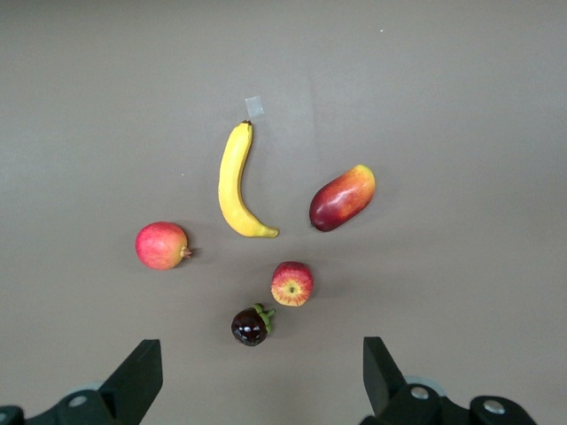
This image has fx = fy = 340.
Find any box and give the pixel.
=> I'd need a view that shows the box, and this one doesn't.
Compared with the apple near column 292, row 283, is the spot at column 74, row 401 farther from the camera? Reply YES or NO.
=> NO
